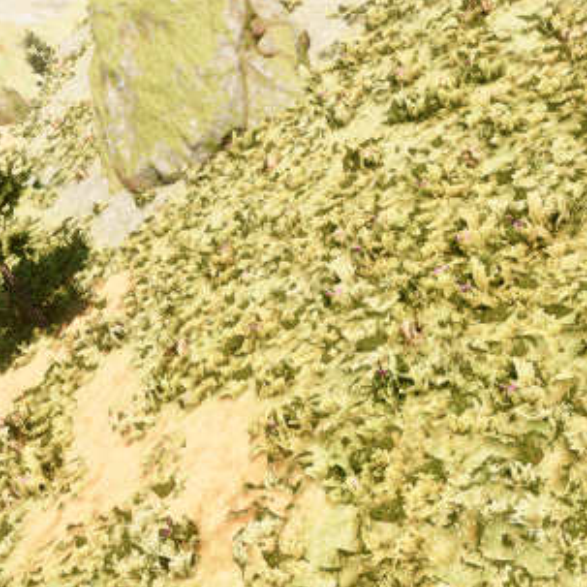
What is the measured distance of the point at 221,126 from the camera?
13.3 m

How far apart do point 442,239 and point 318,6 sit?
364 inches

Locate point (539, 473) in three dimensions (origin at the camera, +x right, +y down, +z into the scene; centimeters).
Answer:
(180, 132, 472)

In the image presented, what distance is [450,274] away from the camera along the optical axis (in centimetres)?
716

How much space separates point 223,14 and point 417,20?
412 centimetres

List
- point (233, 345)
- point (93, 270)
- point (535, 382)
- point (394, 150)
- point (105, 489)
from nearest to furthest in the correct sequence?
point (535, 382)
point (105, 489)
point (233, 345)
point (394, 150)
point (93, 270)

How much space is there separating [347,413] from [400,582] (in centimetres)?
203

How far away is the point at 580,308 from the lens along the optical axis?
227 inches

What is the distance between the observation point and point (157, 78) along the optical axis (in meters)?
13.8

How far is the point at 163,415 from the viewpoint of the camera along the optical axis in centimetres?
868

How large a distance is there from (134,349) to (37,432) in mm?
2010

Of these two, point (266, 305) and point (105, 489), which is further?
point (266, 305)

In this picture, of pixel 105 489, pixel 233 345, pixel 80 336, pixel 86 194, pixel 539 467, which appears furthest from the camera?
pixel 86 194

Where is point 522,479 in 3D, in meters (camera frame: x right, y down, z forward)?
(1.71, 1.39, 4.80)

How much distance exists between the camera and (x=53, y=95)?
21968 millimetres

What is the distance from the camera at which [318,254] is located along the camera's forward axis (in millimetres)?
9306

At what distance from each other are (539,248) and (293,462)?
345cm

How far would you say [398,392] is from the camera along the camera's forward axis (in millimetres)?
6285

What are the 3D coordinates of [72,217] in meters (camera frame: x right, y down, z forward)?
(-5.72, -1.97, 15.66)

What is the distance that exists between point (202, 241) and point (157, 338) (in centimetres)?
228

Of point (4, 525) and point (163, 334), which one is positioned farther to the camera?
point (163, 334)

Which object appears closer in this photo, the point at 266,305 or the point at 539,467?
the point at 539,467

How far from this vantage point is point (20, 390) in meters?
11.7
